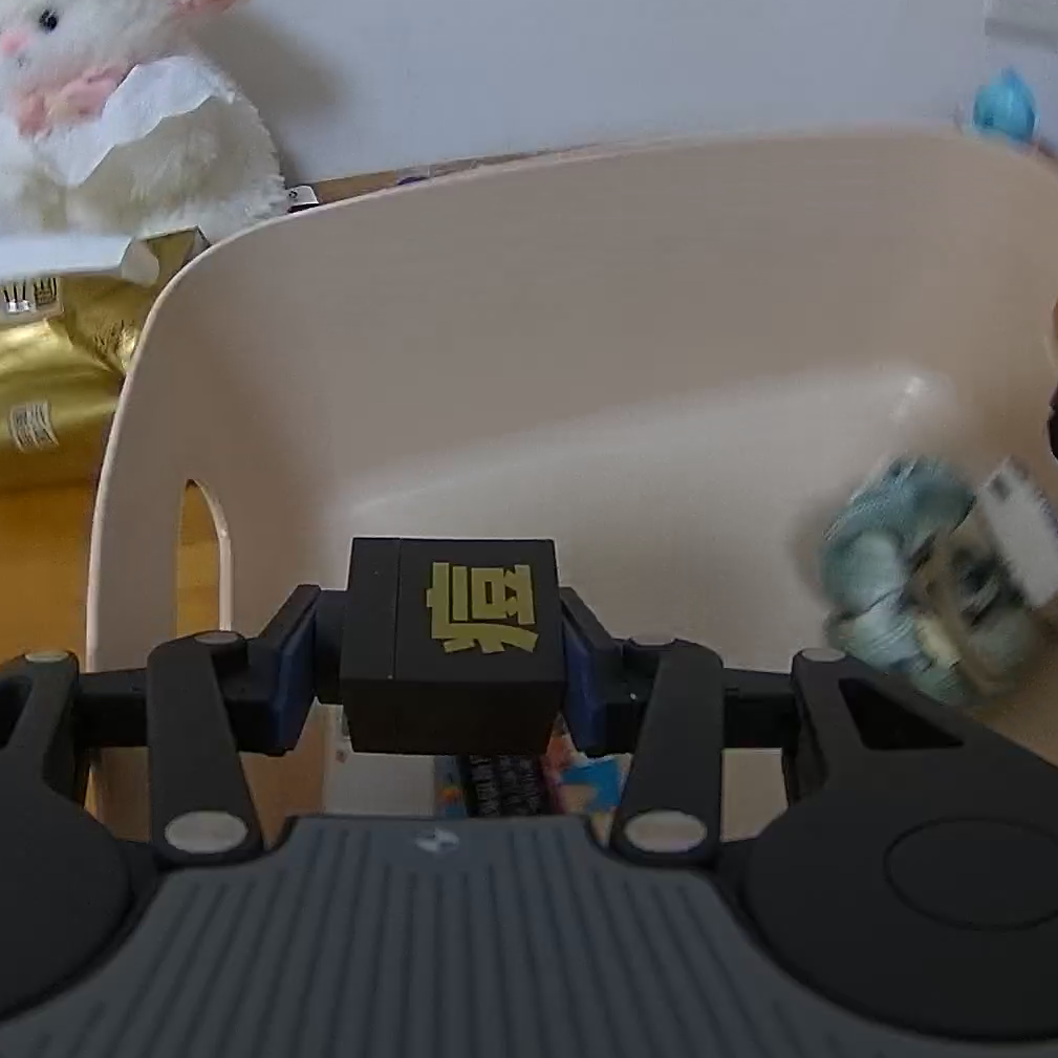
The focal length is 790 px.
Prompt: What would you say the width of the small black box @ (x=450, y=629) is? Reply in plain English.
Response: 3.7cm

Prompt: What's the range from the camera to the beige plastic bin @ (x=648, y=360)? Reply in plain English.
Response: The depth is 27.1cm.

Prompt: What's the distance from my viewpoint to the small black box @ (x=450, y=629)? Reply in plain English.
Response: Roughly 13.0cm.

